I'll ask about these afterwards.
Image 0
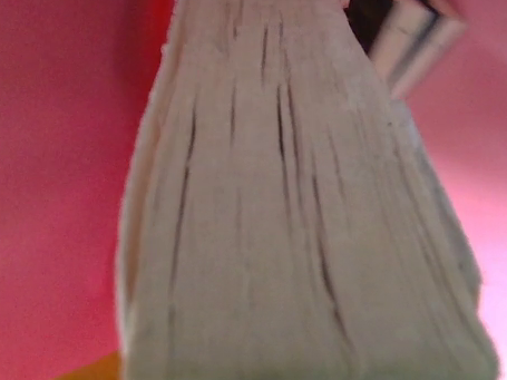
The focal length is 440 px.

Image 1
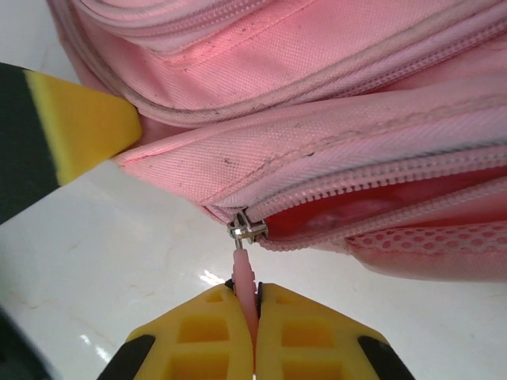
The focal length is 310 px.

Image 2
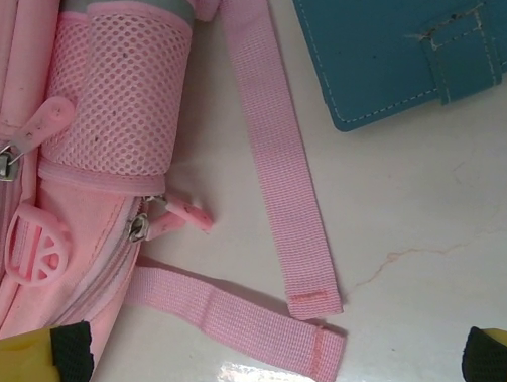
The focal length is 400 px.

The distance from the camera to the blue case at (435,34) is 6 inches.
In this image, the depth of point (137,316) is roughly 9 inches.
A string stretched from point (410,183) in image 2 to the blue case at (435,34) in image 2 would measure 2 inches.
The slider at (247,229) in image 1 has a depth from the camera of 4 inches.
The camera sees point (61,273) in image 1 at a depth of 10 inches.
